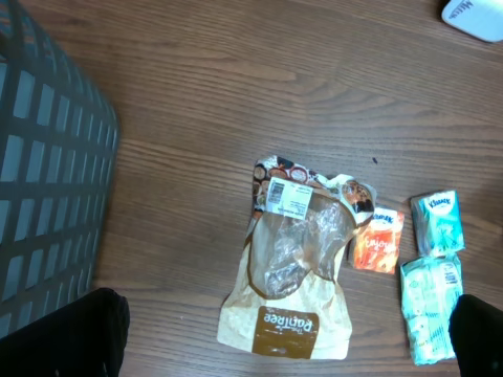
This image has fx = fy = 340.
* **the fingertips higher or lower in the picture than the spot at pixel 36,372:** higher
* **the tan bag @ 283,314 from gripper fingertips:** 29.8 cm
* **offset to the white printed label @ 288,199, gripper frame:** 0.2 cm to the right, then 10.3 cm down, then 26.2 cm forward
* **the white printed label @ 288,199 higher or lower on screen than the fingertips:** higher
